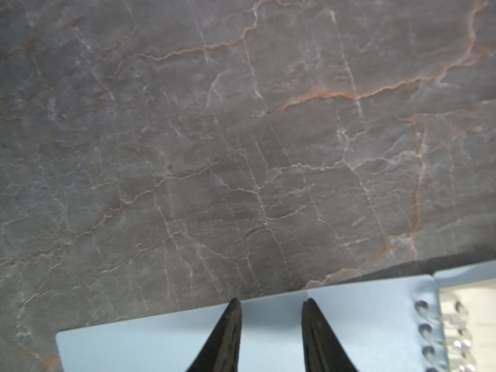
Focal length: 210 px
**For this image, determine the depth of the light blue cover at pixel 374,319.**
~9.5 cm

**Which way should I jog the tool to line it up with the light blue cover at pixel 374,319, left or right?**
right

